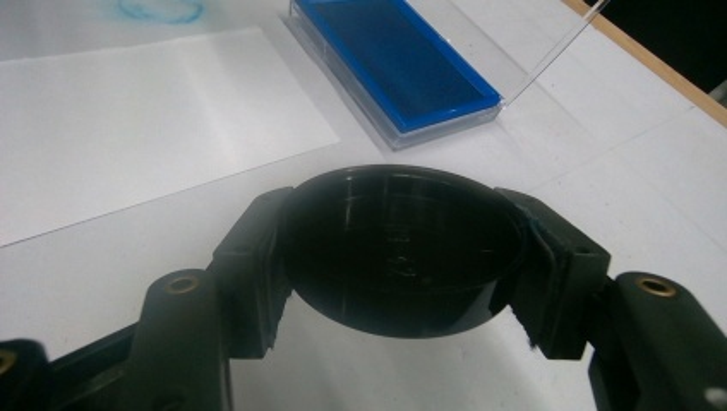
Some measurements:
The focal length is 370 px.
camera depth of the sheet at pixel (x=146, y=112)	0.187 metres
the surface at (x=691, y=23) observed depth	1.280 metres
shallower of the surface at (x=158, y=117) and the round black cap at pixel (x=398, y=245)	the round black cap at pixel (x=398, y=245)
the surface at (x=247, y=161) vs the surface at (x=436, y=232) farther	the surface at (x=247, y=161)
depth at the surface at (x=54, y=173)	0.157 metres
